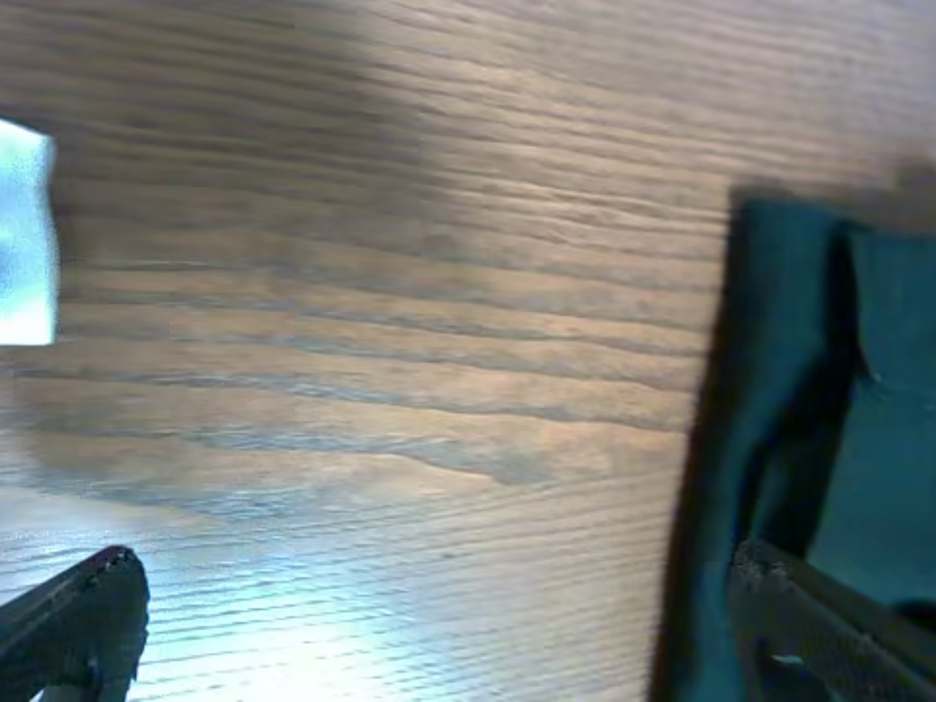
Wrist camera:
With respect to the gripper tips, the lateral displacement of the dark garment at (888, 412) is 151 millimeters to the right.
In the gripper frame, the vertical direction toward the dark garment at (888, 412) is down.
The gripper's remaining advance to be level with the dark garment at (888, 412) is 103 millimeters.
